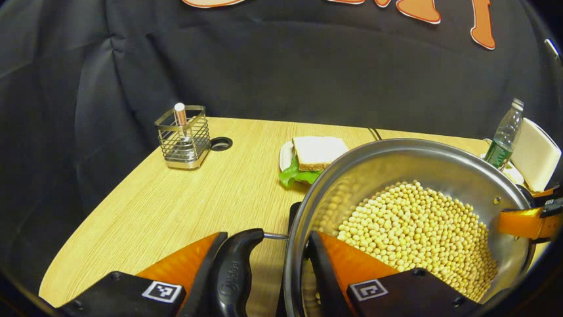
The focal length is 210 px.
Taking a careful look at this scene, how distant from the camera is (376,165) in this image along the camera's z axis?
19.5cm

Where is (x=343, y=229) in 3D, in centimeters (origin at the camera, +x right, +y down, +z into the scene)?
(5.8, 7.5, 17.9)

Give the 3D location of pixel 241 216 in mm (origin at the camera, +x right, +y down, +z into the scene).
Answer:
(-57, 98, 292)

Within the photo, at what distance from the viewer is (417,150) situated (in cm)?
19.7

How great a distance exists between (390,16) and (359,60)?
0.185 metres

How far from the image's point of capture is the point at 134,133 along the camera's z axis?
59.3 cm

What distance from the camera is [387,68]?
483mm

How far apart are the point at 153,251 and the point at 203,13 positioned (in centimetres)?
64.9

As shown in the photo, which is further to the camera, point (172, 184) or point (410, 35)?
point (410, 35)

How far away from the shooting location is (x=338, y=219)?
18.3 centimetres

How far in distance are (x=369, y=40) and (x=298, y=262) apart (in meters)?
0.583

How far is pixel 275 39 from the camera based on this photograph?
47.8 cm

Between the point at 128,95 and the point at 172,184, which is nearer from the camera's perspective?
the point at 172,184

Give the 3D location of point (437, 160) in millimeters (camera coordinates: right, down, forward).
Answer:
(187, 8, 199)

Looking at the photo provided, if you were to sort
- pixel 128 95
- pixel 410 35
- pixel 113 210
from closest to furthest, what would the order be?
1. pixel 113 210
2. pixel 410 35
3. pixel 128 95

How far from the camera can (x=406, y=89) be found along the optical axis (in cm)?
51.1

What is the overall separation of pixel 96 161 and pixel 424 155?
0.764m

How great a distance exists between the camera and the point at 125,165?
571 millimetres

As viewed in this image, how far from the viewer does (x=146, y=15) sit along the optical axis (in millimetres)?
409

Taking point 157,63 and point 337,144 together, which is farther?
point 157,63

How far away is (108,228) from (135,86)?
0.536 meters

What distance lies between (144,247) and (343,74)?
0.620 meters

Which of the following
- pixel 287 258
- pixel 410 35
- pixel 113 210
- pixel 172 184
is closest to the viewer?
pixel 287 258
